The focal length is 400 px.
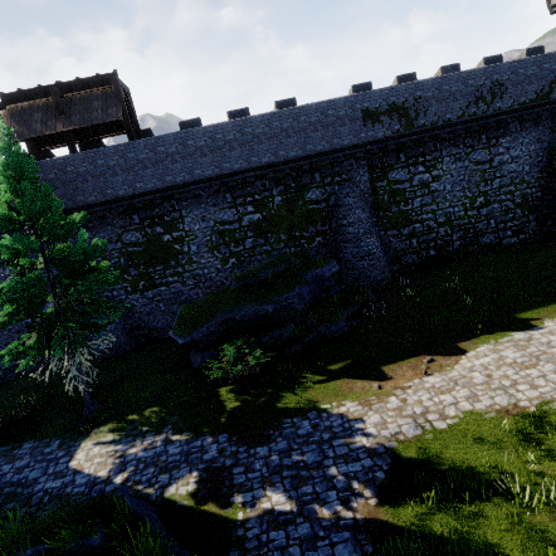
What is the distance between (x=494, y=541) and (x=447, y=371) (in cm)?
603

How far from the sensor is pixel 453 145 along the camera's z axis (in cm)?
2263

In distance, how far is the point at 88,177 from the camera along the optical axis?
64.3ft

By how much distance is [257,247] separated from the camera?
22.3 meters

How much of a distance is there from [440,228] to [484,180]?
3755mm

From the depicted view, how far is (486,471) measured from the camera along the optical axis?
31.5ft

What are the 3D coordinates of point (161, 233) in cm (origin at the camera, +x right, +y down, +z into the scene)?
(-625, -246, 2134)

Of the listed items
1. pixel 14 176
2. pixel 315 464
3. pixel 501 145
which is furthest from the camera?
pixel 501 145

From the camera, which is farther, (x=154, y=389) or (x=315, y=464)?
(x=154, y=389)

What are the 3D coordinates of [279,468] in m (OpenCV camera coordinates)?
(0.04, 4.90, 10.85)

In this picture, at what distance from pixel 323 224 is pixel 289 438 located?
13.4 meters

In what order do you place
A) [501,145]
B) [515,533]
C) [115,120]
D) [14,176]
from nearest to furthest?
[515,533]
[14,176]
[115,120]
[501,145]

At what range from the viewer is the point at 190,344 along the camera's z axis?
17.4 meters

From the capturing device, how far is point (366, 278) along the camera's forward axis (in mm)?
21901

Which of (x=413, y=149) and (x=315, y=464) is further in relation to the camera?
(x=413, y=149)

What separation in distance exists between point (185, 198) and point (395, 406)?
14603mm

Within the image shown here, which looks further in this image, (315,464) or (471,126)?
(471,126)

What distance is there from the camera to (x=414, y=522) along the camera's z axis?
8.73 metres

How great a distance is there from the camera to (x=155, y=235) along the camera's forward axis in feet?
70.0

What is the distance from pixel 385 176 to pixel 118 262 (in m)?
15.4

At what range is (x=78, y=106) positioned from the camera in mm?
19782

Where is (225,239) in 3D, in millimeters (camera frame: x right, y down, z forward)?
(-2885, -2180, 21957)

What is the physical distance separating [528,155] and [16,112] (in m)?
28.4
